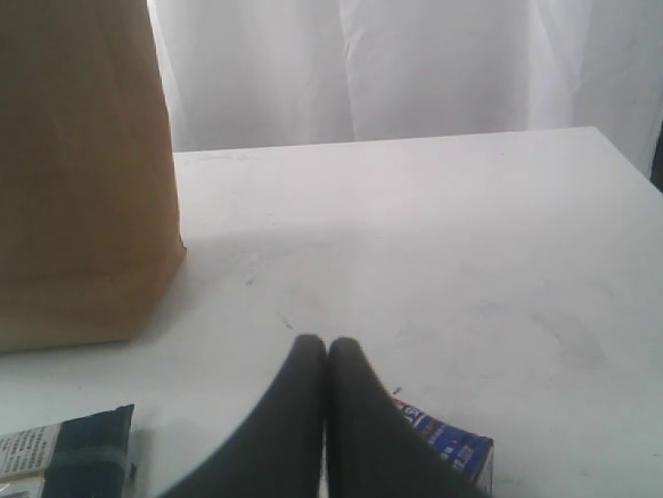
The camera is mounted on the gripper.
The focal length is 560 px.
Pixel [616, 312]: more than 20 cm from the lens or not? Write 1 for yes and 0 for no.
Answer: 1
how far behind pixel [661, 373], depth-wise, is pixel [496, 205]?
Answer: about 19.0 cm
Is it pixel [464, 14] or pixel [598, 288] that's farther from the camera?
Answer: pixel [464, 14]
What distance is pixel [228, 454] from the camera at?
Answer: about 7.5 cm
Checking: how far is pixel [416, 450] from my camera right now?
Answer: about 7.8 cm
